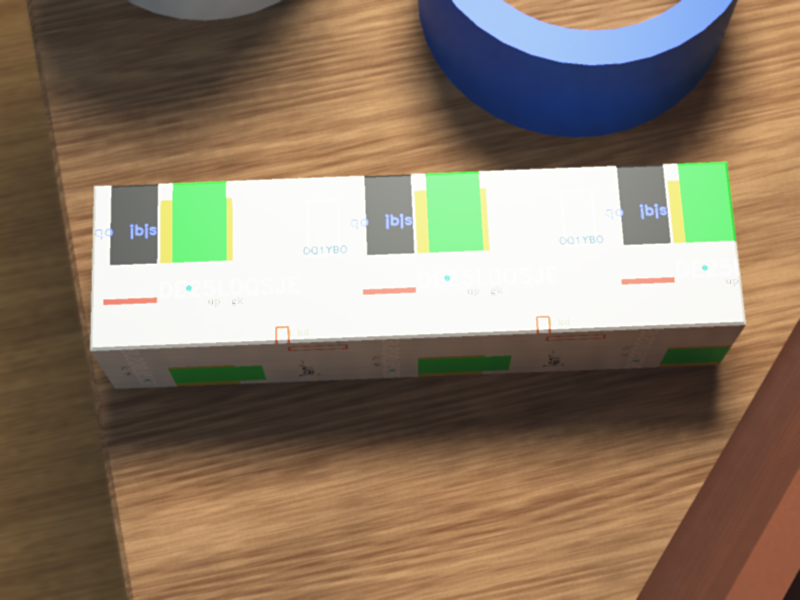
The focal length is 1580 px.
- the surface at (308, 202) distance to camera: 17.0 inches
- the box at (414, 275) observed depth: 16.7 inches
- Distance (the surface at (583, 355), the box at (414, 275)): 2.2 inches
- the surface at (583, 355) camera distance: 17.4 inches
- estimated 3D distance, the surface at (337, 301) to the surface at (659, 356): 3.7 inches
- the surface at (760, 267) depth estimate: 18.4 inches
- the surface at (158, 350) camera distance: 16.6 inches
